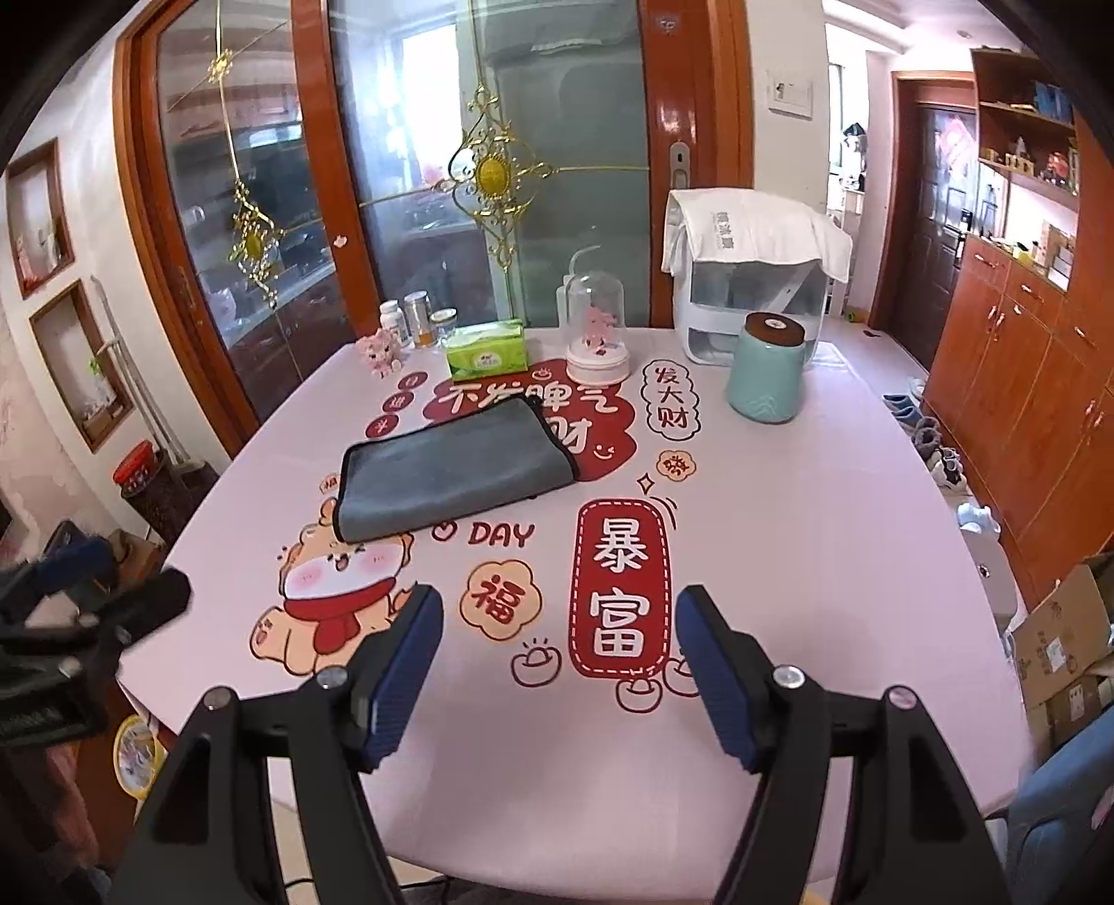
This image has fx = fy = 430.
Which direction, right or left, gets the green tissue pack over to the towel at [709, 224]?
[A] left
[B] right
[B]
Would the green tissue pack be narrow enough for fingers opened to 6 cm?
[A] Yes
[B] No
[B]
